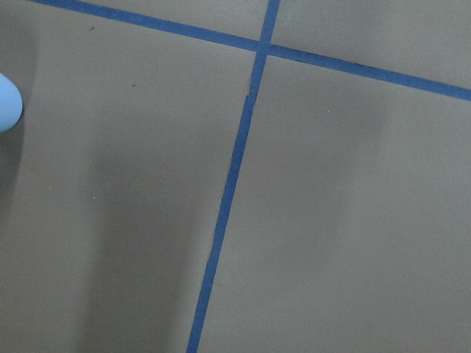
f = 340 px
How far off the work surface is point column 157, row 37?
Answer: It's 0.0 cm up.
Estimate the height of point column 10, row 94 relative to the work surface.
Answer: It's 2.2 cm up.
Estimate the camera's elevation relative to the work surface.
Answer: It's 31.7 cm up.
